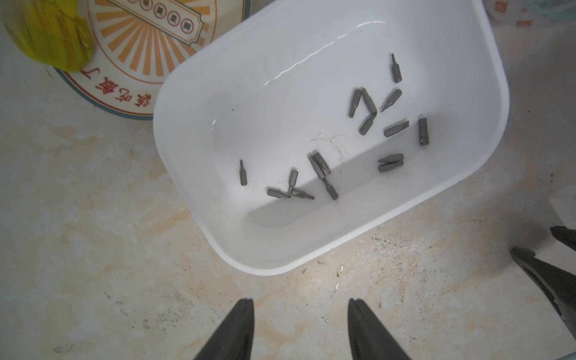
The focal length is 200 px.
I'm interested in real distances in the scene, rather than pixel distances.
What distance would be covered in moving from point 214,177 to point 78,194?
6.23 inches

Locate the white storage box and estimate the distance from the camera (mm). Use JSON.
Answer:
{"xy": [265, 109], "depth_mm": 201}

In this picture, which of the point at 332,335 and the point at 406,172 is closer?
the point at 406,172

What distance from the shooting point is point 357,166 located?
207 millimetres

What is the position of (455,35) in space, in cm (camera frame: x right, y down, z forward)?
(11.2, -9.7, 13.8)

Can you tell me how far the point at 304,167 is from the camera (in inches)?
8.22

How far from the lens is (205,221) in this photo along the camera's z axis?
6.21 inches

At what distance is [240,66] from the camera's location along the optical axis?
0.165 meters

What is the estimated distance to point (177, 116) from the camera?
161 millimetres

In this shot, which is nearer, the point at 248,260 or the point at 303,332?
the point at 248,260

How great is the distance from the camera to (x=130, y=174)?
218 millimetres

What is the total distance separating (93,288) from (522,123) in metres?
0.495

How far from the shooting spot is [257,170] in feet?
0.689

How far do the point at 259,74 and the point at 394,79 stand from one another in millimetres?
129

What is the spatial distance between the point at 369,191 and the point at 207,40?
0.210 m

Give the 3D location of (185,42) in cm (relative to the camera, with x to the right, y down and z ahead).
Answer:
(-10.3, -12.9, 19.4)

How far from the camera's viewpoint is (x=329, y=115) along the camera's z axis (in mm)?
201

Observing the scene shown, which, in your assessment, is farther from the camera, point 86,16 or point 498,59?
point 86,16
